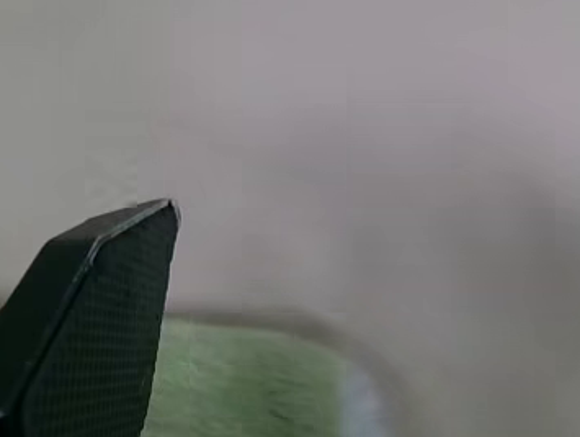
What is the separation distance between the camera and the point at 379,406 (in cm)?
14.8

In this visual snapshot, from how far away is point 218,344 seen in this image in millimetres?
161

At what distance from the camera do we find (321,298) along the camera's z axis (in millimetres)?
165

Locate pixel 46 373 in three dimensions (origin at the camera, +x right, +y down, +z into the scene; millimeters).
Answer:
(-23, 15, 63)

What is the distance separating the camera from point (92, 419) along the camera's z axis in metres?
0.07

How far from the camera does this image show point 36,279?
0.07 m

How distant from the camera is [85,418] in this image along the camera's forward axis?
7.1 centimetres

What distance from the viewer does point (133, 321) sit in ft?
0.28

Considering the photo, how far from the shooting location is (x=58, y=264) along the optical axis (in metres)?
0.07

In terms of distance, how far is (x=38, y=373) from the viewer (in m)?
0.06
